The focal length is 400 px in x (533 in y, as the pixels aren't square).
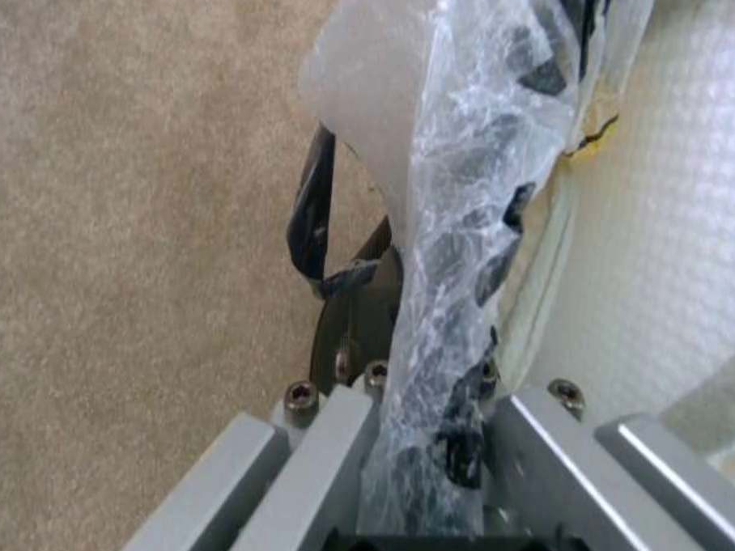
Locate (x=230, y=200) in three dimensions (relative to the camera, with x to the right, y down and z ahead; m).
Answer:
(-0.134, -0.055, 0.387)

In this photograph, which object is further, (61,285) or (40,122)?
(40,122)

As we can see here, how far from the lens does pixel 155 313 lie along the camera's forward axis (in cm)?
33.7

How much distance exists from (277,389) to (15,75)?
0.34 metres

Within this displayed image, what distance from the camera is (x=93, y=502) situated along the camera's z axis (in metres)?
0.28

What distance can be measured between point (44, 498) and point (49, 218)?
174 millimetres

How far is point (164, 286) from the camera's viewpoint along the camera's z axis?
1.137 feet

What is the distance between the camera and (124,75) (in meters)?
0.40

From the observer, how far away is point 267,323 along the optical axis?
0.36 meters

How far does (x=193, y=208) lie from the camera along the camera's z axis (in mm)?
375

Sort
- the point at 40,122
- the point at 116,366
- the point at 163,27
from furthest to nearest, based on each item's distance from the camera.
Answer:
the point at 163,27 > the point at 40,122 > the point at 116,366

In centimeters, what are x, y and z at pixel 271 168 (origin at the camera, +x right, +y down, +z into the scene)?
(-9.9, -8.3, 40.9)

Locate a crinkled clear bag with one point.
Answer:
(456,254)

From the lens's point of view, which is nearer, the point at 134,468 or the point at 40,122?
the point at 134,468

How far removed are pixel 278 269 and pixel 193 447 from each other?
0.14 meters

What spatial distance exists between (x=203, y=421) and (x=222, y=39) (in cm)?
31.6

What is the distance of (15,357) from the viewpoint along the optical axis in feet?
0.99

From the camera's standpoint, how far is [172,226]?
1.195 feet
